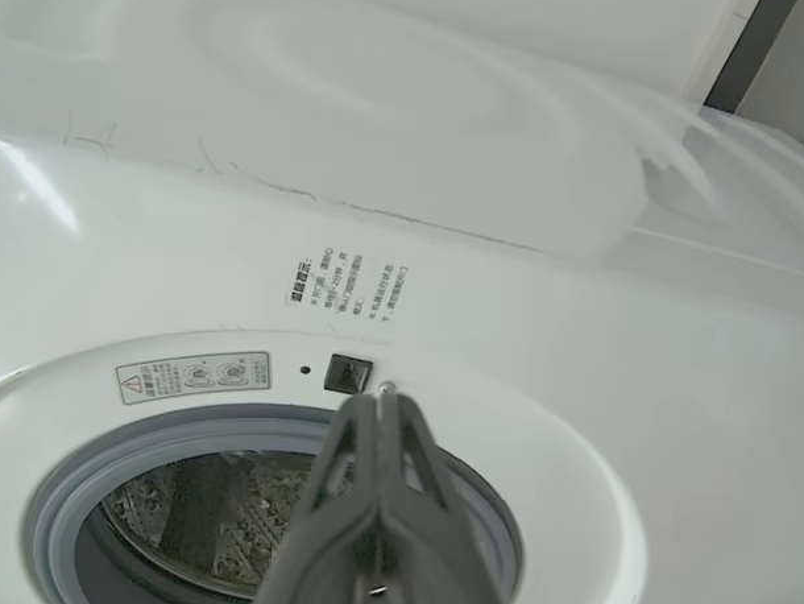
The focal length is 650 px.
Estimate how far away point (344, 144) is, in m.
0.317
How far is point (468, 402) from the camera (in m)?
0.353
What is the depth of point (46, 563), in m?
0.441
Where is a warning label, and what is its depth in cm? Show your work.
Pixel: (207, 372)
Edge pixels: (118, 384), (269, 367)
Size in pixels = sqrt((269 - 118)**2 + (384 - 367)**2) = 152 px
Actual size ~ 8.1 cm
Depth = focal length * actual size / size in pixels = 650 * 8.1 / 152 = 34.6 cm
